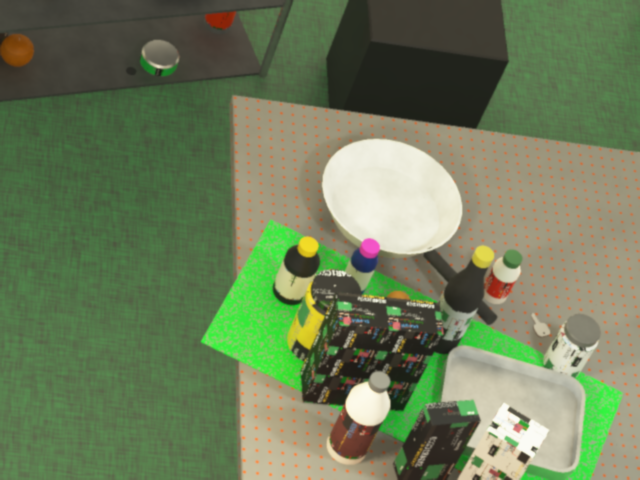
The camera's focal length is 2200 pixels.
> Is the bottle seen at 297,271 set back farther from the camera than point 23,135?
nope
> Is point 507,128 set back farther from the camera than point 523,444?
yep
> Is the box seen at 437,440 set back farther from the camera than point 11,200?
nope
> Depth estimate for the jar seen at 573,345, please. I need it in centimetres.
347 centimetres
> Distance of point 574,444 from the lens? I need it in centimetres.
346 centimetres
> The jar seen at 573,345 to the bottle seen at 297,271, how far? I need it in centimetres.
45 centimetres
